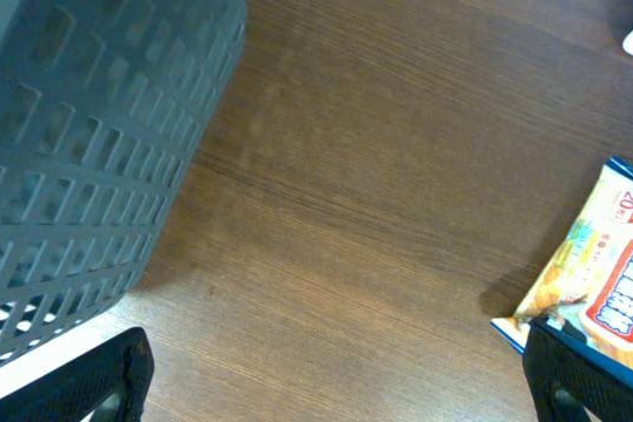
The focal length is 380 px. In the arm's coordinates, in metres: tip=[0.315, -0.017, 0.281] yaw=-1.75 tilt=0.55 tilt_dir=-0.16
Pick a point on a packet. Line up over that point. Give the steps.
Packet: pixel (623, 287)
Where the gripper would land: (341, 272)
Gap right in the picture ≈ 0.268 m
Gap up in the picture ≈ -0.011 m
Picture right, in the arm's axes = (cos(yaw), sin(yaw)) = (cos(-1.75), sin(-1.75)) = (-0.178, -0.984)
Picture up, in the arm's axes = (-sin(yaw), cos(yaw)) = (0.984, -0.178)
Move = gap right * picture right + gap up * picture up = 0.268 * (-0.178, -0.984) + (-0.011) * (0.984, -0.178) = (-0.059, -0.262) m
New position = tip + move = (0.315, -0.017) + (-0.059, -0.262) = (0.256, -0.279) m
Length of the move = sqrt((-0.059)^2 + (-0.262)^2) = 0.269 m
Lined up before the move (within 0.02 m)? 0.269 >= 0.02, so no
